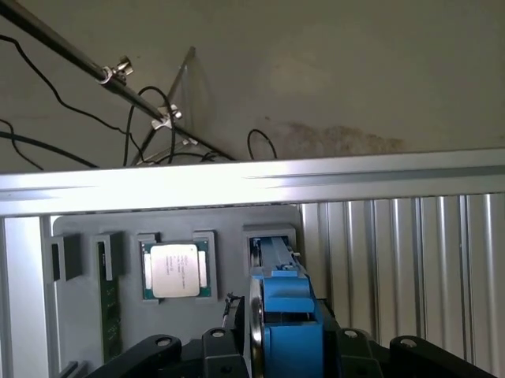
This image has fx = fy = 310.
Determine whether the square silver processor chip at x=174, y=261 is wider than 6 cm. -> No.
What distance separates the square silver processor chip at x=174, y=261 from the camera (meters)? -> 0.245
